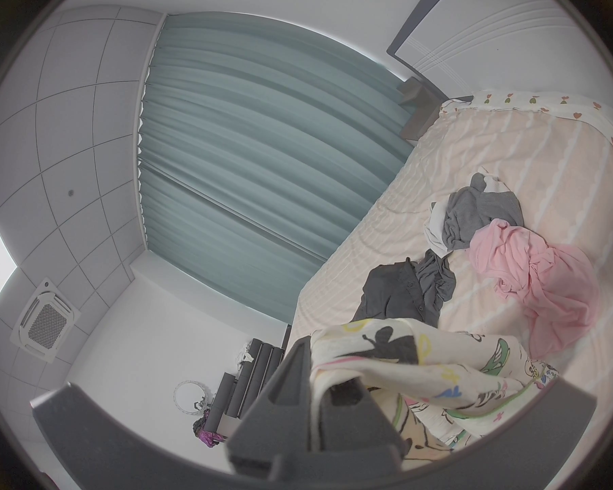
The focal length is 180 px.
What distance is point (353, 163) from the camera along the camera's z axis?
126.0 centimetres

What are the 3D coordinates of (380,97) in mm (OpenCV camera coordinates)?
(531, -1074, 976)

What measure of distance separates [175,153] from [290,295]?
220.3 centimetres

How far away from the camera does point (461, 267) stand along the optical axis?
36.3 cm

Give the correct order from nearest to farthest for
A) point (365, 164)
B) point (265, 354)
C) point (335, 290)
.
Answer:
point (335, 290) < point (365, 164) < point (265, 354)

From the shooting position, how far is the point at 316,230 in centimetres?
167.7

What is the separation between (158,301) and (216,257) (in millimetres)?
1481

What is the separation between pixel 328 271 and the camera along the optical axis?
1330 mm

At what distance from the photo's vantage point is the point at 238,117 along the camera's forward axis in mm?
1172

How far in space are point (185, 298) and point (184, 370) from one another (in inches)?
43.33

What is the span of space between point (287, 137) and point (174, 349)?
3125 mm

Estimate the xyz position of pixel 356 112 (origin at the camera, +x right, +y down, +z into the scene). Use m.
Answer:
(0.361, -0.970, 1.071)

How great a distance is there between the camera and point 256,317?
2.729m

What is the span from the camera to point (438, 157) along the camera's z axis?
0.511m

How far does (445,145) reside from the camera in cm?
46.7

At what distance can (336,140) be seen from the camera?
118.5 cm

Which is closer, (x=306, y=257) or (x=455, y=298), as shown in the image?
(x=455, y=298)

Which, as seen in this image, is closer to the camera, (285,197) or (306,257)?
(285,197)

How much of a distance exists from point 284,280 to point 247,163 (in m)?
1.434

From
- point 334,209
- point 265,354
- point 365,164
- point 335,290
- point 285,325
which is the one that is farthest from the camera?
point 285,325

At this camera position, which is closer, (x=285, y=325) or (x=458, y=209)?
(x=458, y=209)

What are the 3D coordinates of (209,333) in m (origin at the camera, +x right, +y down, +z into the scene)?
(-1.557, 1.409, 2.391)

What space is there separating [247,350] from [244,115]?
2915 mm
